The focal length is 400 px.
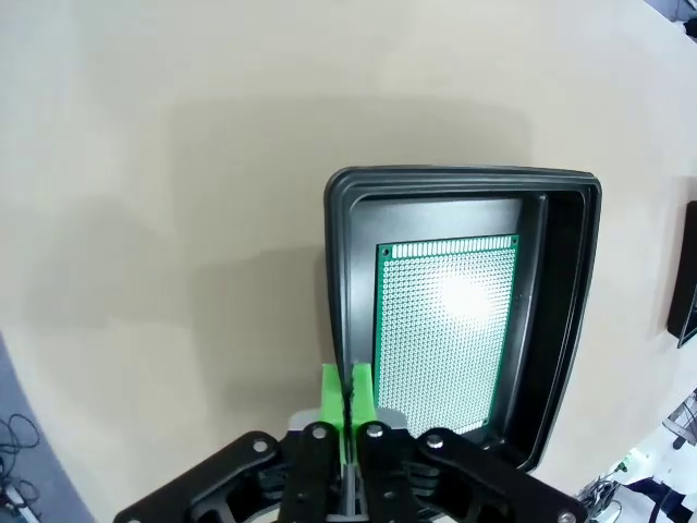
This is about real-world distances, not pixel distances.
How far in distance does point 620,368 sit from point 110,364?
0.455 m

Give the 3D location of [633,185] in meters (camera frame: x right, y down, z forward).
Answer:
(0.247, -0.070, 0.273)

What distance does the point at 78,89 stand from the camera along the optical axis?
0.130 m

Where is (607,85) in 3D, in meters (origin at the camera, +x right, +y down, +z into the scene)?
(0.200, -0.140, 0.234)

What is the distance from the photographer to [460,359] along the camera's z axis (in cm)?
17.4

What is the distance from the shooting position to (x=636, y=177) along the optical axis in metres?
0.272

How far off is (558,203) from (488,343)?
74mm

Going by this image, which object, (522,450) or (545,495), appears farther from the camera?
(522,450)

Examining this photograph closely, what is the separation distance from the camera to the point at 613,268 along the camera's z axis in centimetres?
28.8

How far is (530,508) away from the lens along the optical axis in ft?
0.240

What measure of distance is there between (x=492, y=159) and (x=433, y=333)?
113 mm

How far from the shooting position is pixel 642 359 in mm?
366

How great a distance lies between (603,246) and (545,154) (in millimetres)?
110

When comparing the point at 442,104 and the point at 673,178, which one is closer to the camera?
the point at 442,104

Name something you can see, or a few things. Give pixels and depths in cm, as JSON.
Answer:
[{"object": "perforated BCB", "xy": [447, 326], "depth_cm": 16.6}]

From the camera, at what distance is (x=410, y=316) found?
6.24 inches

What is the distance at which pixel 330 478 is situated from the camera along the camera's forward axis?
0.293 ft
